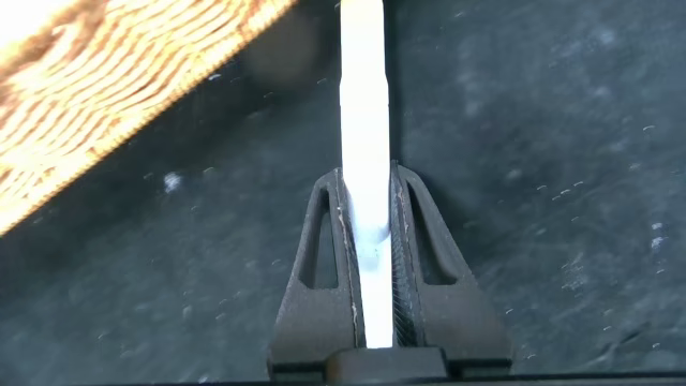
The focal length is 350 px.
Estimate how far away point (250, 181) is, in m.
0.13
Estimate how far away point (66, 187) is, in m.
0.13
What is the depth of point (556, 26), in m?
0.12
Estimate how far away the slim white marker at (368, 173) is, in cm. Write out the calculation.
Physical size ≈ 1.4 cm
Endpoints: (342, 174), (389, 173)
Apparent size = sqrt((389 - 342)^2 + (174 - 173)^2) = 47 px
Distance = focal length * physical size / apparent size = 350 * 1.4 / 47 = 10.4 cm
